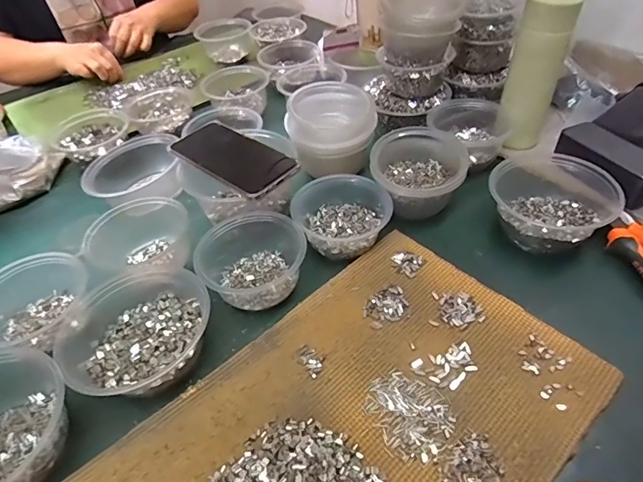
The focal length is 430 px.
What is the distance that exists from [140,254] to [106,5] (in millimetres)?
725

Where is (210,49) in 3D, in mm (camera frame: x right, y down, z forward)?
(-230, -399, 900)

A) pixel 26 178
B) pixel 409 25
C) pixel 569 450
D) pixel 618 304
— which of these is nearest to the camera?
pixel 569 450

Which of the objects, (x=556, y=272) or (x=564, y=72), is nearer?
(x=556, y=272)

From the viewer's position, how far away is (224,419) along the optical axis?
38.0 centimetres

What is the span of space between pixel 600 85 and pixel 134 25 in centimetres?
88.1

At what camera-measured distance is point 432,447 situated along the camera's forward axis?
33.9cm

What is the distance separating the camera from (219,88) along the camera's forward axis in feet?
2.553

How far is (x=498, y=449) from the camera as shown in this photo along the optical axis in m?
0.335

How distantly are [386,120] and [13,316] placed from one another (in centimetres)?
52.9

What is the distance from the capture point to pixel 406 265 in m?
0.476

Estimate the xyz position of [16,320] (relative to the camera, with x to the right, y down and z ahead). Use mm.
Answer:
(-322, 84, 464)

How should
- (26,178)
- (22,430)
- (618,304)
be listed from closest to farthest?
(22,430) → (618,304) → (26,178)

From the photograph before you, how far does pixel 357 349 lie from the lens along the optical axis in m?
0.412

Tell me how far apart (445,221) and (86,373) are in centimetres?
45.8

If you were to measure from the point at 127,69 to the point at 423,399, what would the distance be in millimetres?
849

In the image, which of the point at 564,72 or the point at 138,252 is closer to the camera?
the point at 138,252

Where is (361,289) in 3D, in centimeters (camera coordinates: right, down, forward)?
(4.4, 5.2, 46.2)

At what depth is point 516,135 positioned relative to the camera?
24.35 inches

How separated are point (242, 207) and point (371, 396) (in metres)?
0.269

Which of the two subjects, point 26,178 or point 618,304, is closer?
point 618,304

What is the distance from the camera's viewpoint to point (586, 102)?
64.2 cm

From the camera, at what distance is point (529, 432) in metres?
0.341
